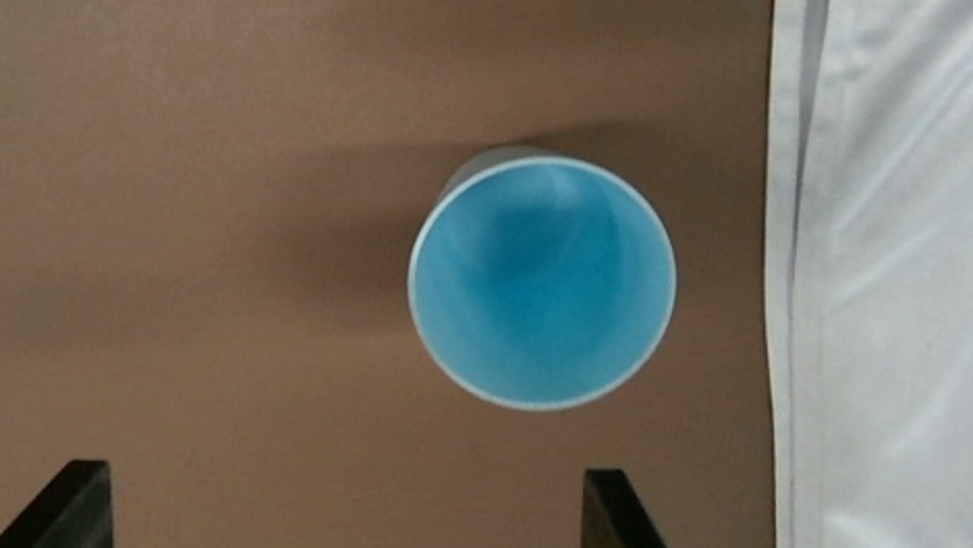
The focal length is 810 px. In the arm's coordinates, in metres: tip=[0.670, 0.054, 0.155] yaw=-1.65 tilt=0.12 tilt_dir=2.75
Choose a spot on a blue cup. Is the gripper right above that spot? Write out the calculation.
Blue cup: pixel (542, 281)
Going straight down, the gripper lands at: (387, 278)
Error right in the image ≈ 0.061 m
Error up in the image ≈ 0.000 m
Image right, in the arm's axes = (cos(yaw), sin(yaw)) = (cos(-1.65), sin(-1.65)) = (-0.079, -0.997)
Image up, in the arm's axes = (-sin(yaw), cos(yaw)) = (0.997, -0.079)
Move = error right × image right + error up × image up = 0.061 × (-0.079, -0.997) + 0.000 × (0.997, -0.079) = (-0.005, -0.061) m
Target = tip + move = (0.670, 0.054) + (-0.005, -0.061) = (0.665, -0.007) m
Distance to move = √((-0.005)² + (-0.061)²) = 0.061 m
Lined up (within 0.02 m)? 0.061 ≥ 0.02, so no
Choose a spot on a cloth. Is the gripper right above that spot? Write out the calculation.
Cloth: pixel (911, 187)
Going straight down, the gripper lands at: (387, 278)
Error right in the image ≈ 0.200 m
Error up in the image ≈ 0.035 m
Image right, in the arm's axes = (cos(yaw), sin(yaw)) = (cos(-1.65), sin(-1.65)) = (-0.079, -0.997)
Image up, in the arm's axes = (-sin(yaw), cos(yaw)) = (0.997, -0.079)
Move = error right × image right + error up × image up = 0.200 × (-0.079, -0.997) + 0.035 × (0.997, -0.079) = (0.019, -0.202) m
Target = tip + move = (0.670, 0.054) + (0.019, -0.202) = (0.689, -0.148) m
Distance to move = √(0.019² + (-0.202)²) = 0.203 m
Lined up (within 0.02 m)? 0.203 ≥ 0.02, so no
